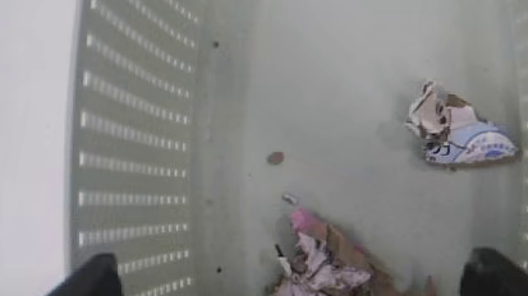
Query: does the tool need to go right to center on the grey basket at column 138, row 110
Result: No
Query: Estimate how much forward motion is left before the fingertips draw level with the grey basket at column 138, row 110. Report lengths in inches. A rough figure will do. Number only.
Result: 4
